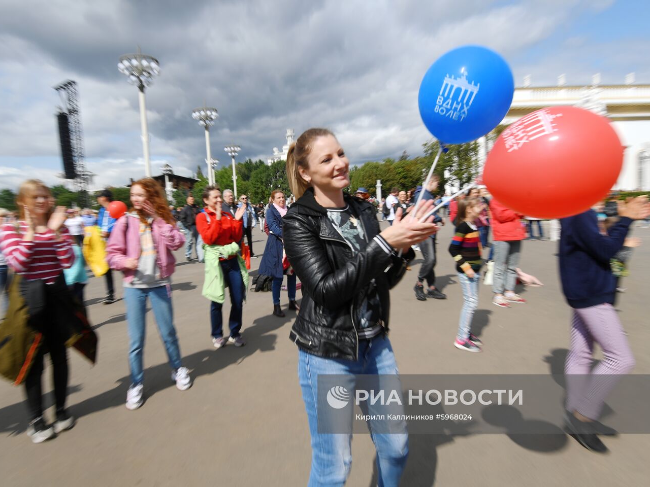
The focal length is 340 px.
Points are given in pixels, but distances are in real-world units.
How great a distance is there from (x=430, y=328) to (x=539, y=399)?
173 centimetres

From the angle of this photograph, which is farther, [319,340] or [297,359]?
[297,359]

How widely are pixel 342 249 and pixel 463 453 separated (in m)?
1.83

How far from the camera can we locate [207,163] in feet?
63.6

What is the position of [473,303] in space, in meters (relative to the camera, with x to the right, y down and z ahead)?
(1.65, 0.67, 3.88)

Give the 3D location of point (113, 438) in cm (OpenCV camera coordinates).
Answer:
(-166, 152, 265)

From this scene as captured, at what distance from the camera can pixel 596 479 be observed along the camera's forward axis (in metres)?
2.13

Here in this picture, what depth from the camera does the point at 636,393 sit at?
296cm

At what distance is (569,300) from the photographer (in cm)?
251

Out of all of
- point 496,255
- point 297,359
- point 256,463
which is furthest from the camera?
point 496,255

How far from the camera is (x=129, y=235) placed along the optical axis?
10.2ft

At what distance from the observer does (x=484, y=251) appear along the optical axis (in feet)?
33.4

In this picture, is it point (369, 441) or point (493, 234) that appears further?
point (493, 234)

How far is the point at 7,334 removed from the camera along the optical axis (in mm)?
2521

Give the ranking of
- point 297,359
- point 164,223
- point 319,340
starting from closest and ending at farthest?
point 319,340
point 164,223
point 297,359

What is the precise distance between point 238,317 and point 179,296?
3.17 m

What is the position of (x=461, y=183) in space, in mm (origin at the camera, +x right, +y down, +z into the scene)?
(7828, -3416, 19925)

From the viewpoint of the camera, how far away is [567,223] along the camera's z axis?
8.13ft

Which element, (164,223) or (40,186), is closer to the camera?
(40,186)

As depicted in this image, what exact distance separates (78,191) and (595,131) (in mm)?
53559

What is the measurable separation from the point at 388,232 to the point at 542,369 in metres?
3.09

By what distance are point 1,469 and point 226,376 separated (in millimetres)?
1744

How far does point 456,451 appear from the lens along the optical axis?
2.37 metres
